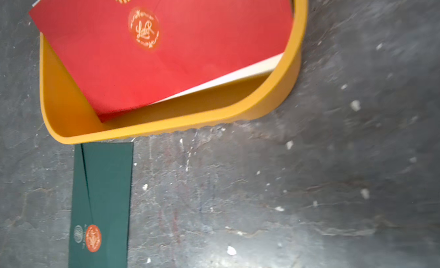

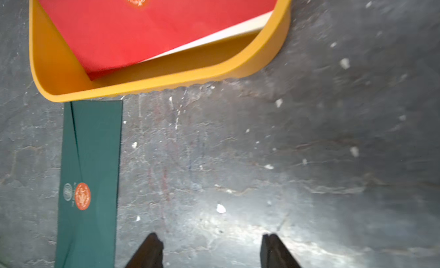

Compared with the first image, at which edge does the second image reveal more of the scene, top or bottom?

bottom

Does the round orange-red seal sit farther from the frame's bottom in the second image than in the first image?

yes

